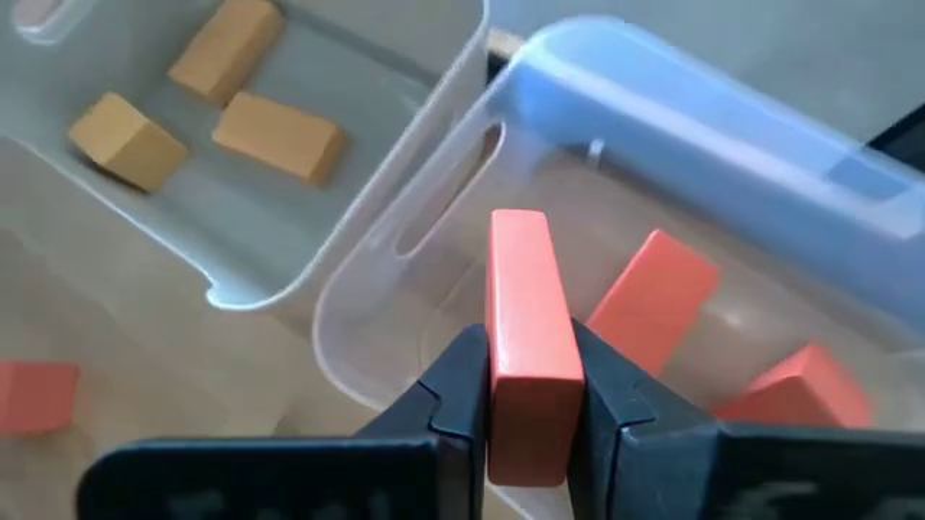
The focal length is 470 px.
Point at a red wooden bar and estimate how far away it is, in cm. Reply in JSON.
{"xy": [528, 340], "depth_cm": 8.3}
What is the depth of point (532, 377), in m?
0.07
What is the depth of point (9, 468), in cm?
21.1
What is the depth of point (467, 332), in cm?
9.9
